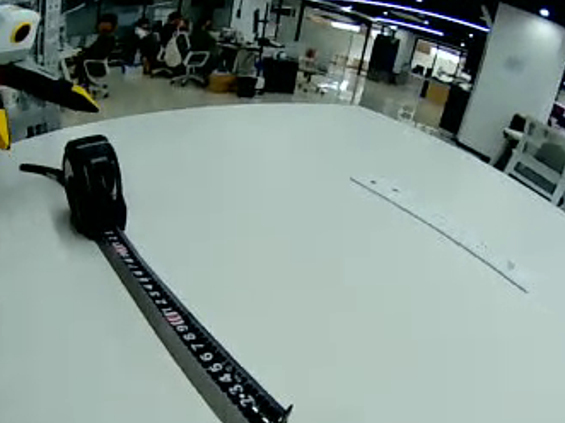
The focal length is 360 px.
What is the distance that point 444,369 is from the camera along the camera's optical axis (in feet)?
0.82

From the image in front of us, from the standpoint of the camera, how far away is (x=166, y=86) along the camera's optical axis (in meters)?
4.64

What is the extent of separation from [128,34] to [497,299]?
21.449 ft

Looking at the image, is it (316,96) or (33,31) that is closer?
(33,31)

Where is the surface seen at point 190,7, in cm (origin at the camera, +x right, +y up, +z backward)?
(-154.5, 384.7, -576.4)

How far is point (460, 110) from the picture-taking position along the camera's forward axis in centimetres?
504.1

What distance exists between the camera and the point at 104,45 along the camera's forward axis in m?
4.02

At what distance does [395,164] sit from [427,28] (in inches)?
254.26

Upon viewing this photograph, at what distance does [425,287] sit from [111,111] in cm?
374.1

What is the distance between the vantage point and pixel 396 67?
6.01m

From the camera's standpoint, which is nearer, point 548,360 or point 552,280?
point 548,360

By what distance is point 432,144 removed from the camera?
3.193 feet

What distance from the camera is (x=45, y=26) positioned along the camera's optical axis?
82.2 centimetres

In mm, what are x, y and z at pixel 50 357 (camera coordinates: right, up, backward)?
(-158, -91, -194)

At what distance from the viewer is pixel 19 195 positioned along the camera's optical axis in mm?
377

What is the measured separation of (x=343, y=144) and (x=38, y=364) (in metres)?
0.68

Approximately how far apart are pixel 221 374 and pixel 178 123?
0.60 m

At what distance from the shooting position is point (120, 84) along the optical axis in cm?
458.3

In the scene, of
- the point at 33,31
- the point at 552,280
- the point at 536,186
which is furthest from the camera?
the point at 536,186

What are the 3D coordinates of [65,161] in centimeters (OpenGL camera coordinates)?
(-21.4, 6.2, -31.8)

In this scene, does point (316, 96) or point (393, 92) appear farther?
point (393, 92)

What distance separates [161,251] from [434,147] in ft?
2.77

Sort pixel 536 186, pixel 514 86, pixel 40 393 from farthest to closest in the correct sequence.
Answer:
pixel 514 86, pixel 536 186, pixel 40 393
